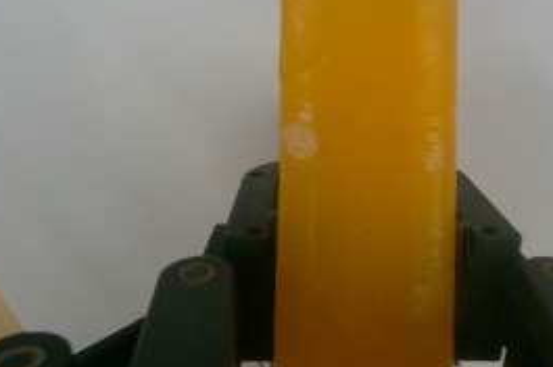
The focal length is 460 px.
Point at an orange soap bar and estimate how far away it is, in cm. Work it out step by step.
Location: (364, 359)
Edge pixels: (281, 189), (454, 191)
Span in the image = √((454 - 281)² + (191 - 189)²) = 173 px
Actual span ≈ 2.8 cm
Distance from the camera = focal length × actual span / span in the image = 460 × 2.8 / 173 = 7.4 cm
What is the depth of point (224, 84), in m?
0.18
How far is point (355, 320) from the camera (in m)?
0.07
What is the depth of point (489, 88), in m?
0.18
